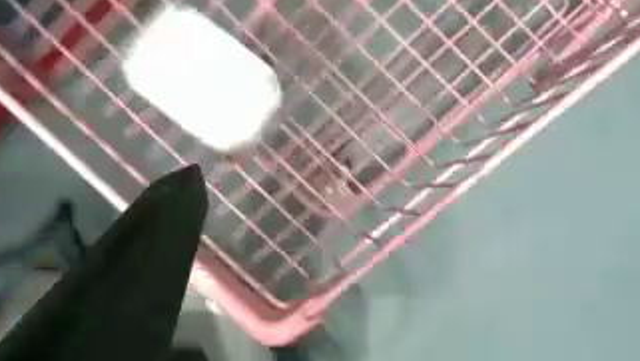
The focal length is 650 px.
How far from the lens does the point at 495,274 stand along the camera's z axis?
1055mm

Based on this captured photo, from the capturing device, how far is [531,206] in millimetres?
1040

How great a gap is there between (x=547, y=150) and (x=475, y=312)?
0.292m

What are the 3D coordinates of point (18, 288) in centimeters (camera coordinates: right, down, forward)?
(-39.5, 14.5, 91.6)

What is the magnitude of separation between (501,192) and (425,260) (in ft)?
0.544

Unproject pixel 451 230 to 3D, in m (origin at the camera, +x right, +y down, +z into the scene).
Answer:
(0.214, 0.082, 1.049)

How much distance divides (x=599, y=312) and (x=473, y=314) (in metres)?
0.218

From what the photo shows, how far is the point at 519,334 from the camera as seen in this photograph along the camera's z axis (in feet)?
3.491

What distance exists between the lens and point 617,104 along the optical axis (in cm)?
102.0

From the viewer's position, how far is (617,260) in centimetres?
104.8

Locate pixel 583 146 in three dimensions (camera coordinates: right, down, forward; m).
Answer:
(0.428, -0.055, 1.028)

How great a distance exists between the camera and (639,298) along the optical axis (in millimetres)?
1054

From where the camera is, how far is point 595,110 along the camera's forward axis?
1019mm

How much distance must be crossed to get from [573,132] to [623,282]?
27.2cm

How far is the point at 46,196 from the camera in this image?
1167 mm

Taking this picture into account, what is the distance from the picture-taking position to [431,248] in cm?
105.2
